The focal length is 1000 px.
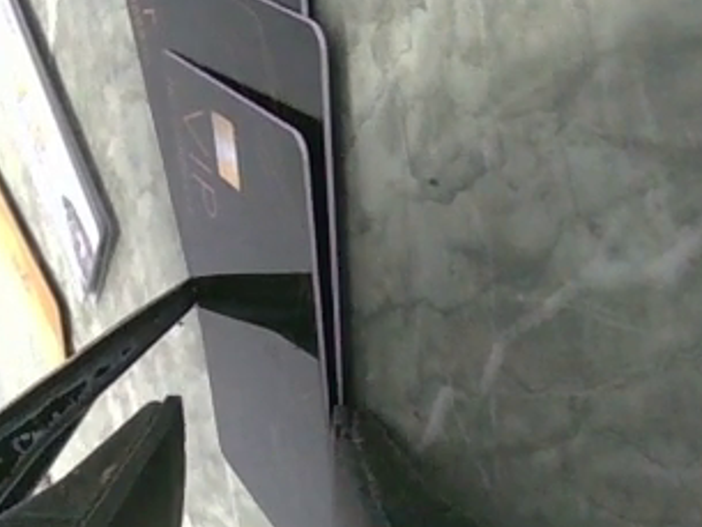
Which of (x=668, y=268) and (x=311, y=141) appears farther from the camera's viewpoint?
(x=311, y=141)

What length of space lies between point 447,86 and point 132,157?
0.125 m

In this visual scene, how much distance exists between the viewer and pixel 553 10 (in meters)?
0.088

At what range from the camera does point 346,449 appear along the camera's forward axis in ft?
0.402

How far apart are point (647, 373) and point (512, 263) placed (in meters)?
0.020

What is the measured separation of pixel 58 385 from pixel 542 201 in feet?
0.334

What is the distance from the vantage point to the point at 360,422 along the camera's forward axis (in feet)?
0.431

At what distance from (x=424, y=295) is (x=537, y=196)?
0.028 m

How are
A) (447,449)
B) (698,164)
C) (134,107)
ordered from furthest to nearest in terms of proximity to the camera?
(134,107) → (447,449) → (698,164)

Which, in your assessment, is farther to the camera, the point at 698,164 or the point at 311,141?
the point at 311,141

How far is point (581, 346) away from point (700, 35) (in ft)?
0.110

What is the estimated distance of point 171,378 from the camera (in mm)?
243

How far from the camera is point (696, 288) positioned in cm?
8.3

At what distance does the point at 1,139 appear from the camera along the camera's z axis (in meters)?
0.354

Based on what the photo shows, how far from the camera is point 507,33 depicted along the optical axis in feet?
0.310

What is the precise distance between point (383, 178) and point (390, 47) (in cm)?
1.7

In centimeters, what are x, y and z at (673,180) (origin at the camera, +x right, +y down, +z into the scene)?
(2.6, -0.7, 8.2)

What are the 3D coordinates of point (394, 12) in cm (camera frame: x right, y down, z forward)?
(0.5, -2.7, 11.0)

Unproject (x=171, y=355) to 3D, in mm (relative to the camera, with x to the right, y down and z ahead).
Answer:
(-43, 22, 236)

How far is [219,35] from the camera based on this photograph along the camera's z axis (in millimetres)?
149

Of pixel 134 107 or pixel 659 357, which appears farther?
pixel 134 107

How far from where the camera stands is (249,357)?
0.587 ft

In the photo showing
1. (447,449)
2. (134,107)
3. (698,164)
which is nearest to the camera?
(698,164)
